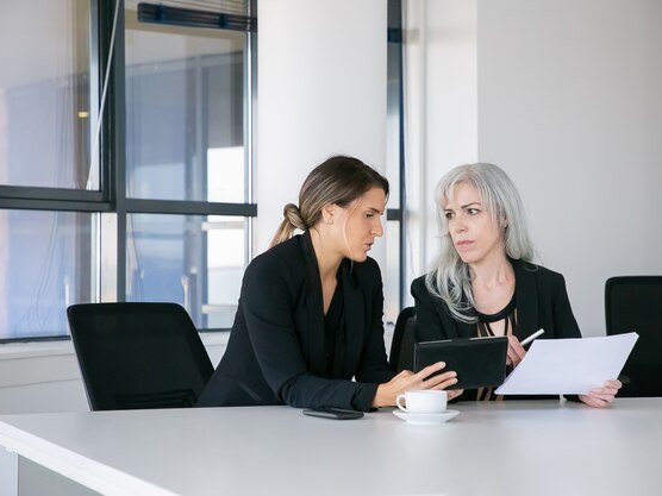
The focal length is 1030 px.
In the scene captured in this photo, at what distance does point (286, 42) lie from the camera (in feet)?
14.0

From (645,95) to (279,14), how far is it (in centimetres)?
265

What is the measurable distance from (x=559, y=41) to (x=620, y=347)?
3276 millimetres

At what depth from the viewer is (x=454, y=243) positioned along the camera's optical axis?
3.18m

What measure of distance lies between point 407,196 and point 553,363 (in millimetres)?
3272

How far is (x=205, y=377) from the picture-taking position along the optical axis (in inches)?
124

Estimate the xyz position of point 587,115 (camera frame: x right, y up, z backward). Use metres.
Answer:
(1.42, 0.73, -5.69)

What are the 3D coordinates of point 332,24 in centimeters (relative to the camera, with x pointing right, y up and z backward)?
(1, 93, -425)

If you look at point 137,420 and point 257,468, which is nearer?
point 257,468

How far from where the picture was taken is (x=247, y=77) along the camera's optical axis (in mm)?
5459

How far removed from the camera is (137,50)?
4968 millimetres

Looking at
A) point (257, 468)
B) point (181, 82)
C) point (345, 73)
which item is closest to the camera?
point (257, 468)

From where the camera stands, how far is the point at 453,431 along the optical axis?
233 centimetres

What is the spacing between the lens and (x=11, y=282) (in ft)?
14.7

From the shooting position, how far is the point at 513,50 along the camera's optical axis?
540 centimetres

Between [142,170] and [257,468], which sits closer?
[257,468]

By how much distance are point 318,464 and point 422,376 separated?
677mm

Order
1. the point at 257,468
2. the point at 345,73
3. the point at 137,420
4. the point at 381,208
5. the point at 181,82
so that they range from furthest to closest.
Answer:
the point at 181,82, the point at 345,73, the point at 381,208, the point at 137,420, the point at 257,468

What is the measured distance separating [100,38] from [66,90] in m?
0.32

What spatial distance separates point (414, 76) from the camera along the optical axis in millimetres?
5737

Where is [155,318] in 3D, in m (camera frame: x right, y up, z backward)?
(-0.53, -0.21, -3.12)

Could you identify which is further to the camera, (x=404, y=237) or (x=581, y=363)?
(x=404, y=237)

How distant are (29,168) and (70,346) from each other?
84 cm
